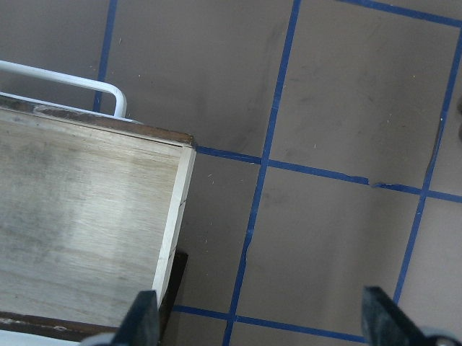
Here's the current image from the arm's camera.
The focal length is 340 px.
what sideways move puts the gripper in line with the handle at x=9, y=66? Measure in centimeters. left 22.5
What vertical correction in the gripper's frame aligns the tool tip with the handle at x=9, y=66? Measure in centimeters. up 14.3
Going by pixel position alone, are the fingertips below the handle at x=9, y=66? yes
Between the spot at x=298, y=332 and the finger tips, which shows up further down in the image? the spot at x=298, y=332
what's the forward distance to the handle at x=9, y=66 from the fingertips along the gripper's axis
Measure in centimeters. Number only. 16.9
